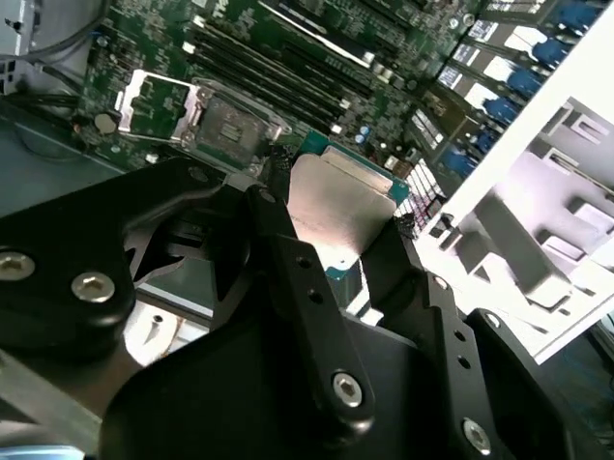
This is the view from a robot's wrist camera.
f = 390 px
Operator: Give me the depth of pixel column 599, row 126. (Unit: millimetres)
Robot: 354 millimetres.
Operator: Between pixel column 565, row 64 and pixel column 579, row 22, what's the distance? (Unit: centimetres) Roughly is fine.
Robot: 4 centimetres.
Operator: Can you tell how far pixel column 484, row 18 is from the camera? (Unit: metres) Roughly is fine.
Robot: 0.31 metres.
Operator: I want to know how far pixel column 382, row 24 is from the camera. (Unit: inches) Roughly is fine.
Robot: 13 inches.
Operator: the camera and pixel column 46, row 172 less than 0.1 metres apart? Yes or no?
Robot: No.
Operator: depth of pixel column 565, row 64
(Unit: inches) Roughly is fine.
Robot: 8 inches.
